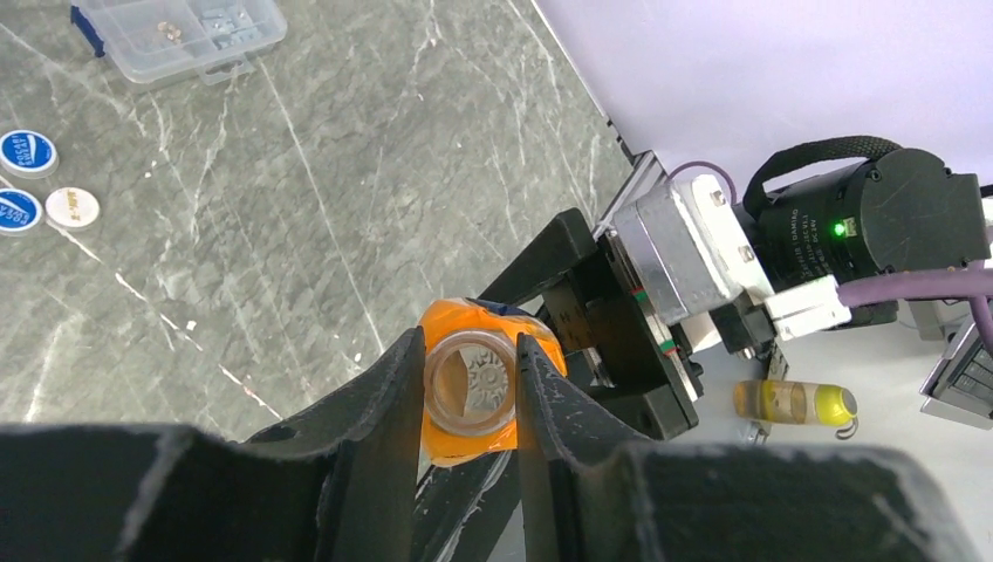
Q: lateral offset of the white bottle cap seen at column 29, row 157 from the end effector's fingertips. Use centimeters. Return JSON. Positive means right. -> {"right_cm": -31.1}
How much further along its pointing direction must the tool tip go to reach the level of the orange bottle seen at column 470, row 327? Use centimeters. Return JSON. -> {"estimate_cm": 0.8}
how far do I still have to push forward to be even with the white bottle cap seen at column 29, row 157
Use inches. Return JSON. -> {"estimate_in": 7.8}
